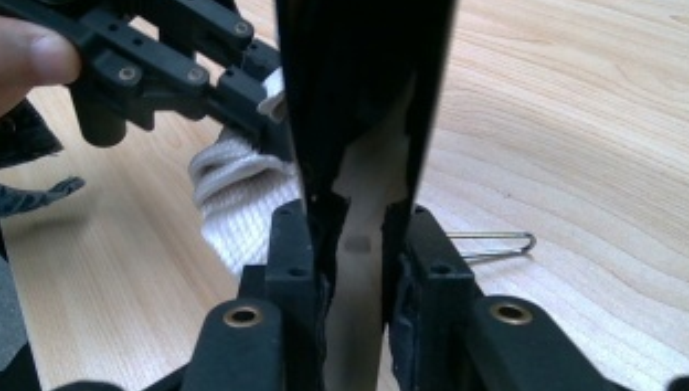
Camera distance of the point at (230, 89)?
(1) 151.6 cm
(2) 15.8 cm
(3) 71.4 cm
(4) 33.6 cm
(2) 15.8 cm
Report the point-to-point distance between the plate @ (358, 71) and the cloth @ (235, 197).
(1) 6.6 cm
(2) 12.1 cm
(2) 12.1 cm
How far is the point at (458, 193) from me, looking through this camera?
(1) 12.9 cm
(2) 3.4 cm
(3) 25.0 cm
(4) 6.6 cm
(3) 25.0 cm
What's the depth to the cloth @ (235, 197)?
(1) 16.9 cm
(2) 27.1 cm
(1) 16.9 cm
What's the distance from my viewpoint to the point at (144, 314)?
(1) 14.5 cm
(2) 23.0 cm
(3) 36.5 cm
(2) 23.0 cm
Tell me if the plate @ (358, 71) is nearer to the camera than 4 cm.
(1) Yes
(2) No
(2) No
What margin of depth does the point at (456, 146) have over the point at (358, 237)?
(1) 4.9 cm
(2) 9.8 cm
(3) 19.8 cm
(3) 19.8 cm
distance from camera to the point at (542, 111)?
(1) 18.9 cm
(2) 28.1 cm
(2) 28.1 cm
